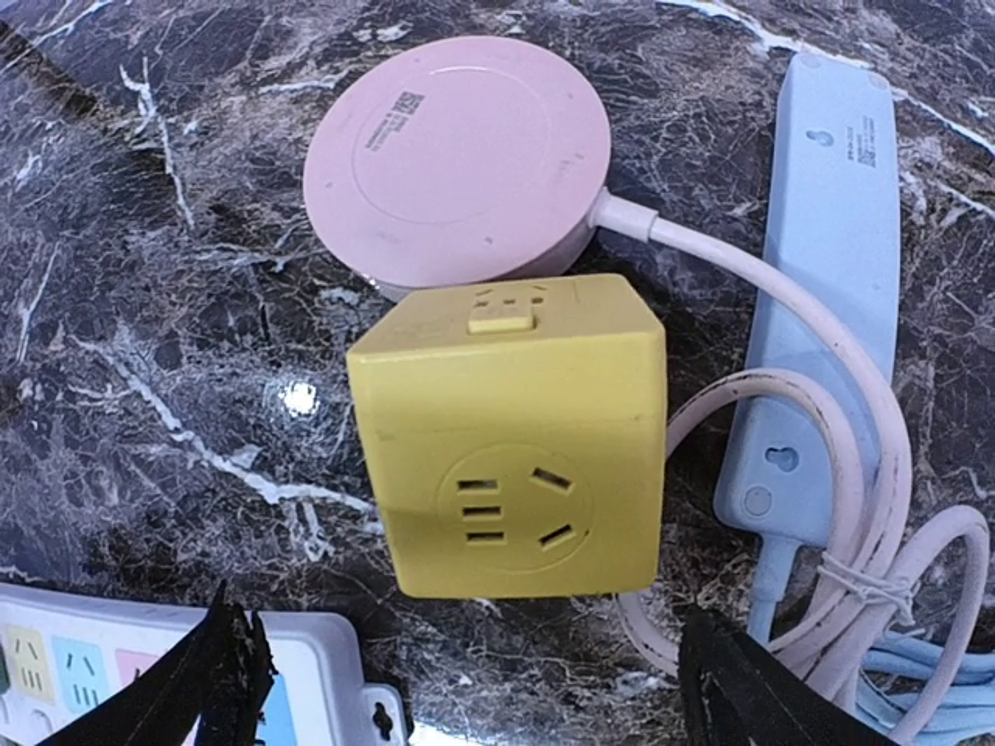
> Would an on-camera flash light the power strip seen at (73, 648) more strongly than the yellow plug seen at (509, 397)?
no
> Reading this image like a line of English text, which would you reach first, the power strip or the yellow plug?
the power strip
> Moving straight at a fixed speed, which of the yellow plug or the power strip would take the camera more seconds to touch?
the power strip
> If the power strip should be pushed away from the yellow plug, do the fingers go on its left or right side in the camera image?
right
